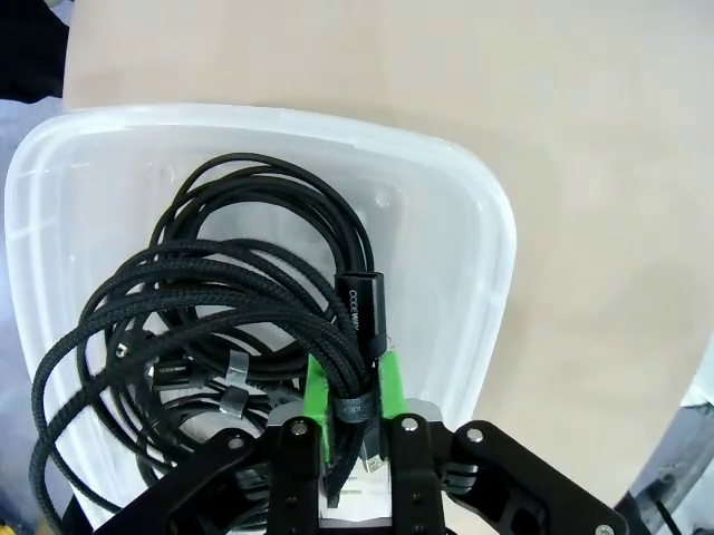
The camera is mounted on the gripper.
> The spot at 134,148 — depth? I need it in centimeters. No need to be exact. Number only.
20
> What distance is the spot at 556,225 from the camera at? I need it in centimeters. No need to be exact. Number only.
26
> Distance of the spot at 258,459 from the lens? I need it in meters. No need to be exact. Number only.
0.10
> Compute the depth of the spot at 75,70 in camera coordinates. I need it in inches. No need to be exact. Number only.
8
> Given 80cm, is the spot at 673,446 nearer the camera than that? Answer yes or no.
No
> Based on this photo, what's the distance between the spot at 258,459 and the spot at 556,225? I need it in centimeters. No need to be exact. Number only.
24
